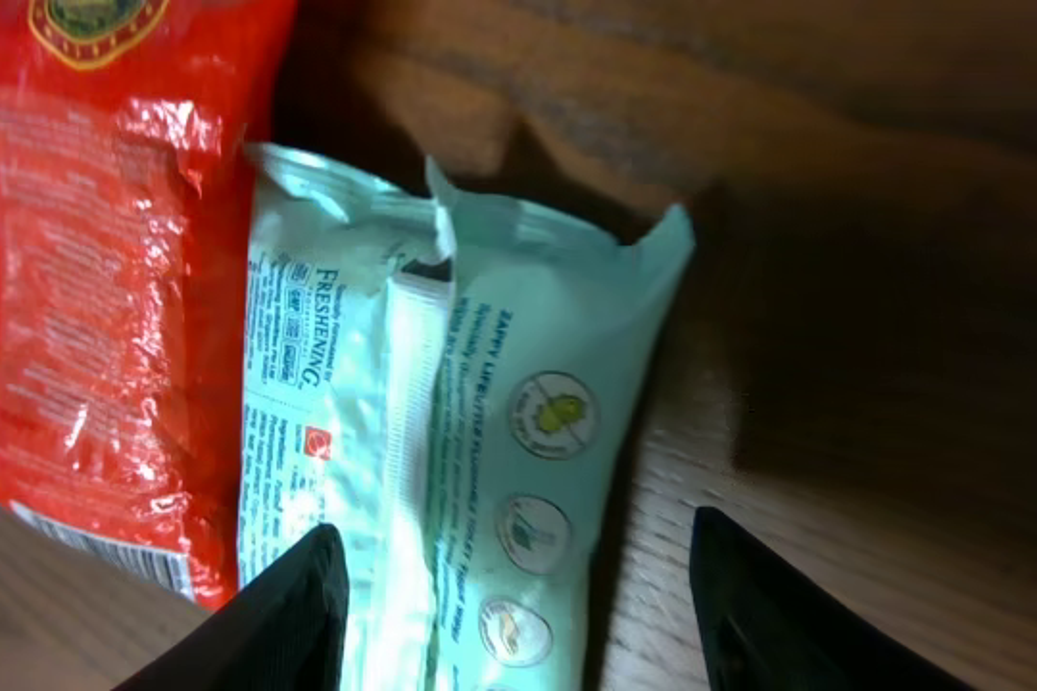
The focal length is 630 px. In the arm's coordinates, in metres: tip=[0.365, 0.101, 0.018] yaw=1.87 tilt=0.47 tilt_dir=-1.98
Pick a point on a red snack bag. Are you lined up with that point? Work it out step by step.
Red snack bag: at (114, 87)
Spot straight below the gripper: (506, 566)
Offset right in the image ~ -0.066 m
Offset up in the image ~ 0.075 m
Image right, in the arm's axes = (cos(yaw), sin(yaw)) = (cos(1.87), sin(1.87)) = (-0.295, 0.956)
Image up, in the arm's axes = (-sin(yaw), cos(yaw)) = (-0.956, -0.295)
Move = offset right * image right + offset up * image up = -0.066 * (-0.295, 0.956) + 0.075 * (-0.956, -0.295) = (-0.052, -0.085) m
New position = tip + move = (0.365, 0.101) + (-0.052, -0.085) = (0.313, 0.016) m
Length of the move = sqrt((-0.052)**2 + (-0.085)**2) = 0.100 m
Lined up (within 0.02 m)? 0.100 >= 0.02, so no
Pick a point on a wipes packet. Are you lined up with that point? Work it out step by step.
Wipes packet: at (348, 246)
Spot straight below the gripper: (506, 566)
Offset right in the image ~ -0.032 m
Offset up in the image ~ 0.049 m
Image right, in the arm's axes = (cos(yaw), sin(yaw)) = (cos(1.87), sin(1.87)) = (-0.295, 0.956)
Image up, in the arm's axes = (-sin(yaw), cos(yaw)) = (-0.956, -0.295)
Move = offset right * image right + offset up * image up = -0.032 * (-0.295, 0.956) + 0.049 * (-0.956, -0.295) = (-0.037, -0.045) m
New position = tip + move = (0.365, 0.101) + (-0.037, -0.045) = (0.328, 0.056) m
Length of the move = sqrt((-0.037)**2 + (-0.045)**2) = 0.058 m
Lined up (within 0.02 m)? 0.058 >= 0.02, so no
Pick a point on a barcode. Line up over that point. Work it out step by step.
Barcode: at (156, 565)
Spot straight below the gripper: (506, 566)
Offset right in the image ~ -0.083 m
Offset up in the image ~ -0.018 m
Image right, in the arm's axes = (cos(yaw), sin(yaw)) = (cos(1.87), sin(1.87)) = (-0.295, 0.956)
Image up, in the arm's axes = (-sin(yaw), cos(yaw)) = (-0.956, -0.295)
Move = offset right * image right + offset up * image up = -0.083 * (-0.295, 0.956) + (-0.018) * (-0.956, -0.295) = (0.042, -0.074) m
New position = tip + move = (0.365, 0.101) + (0.042, -0.074) = (0.407, 0.027) m
Length of the move = sqrt(0.042**2 + (-0.074)**2) = 0.085 m
Already lined up (within 0.02 m)? 0.085 >= 0.02, so no
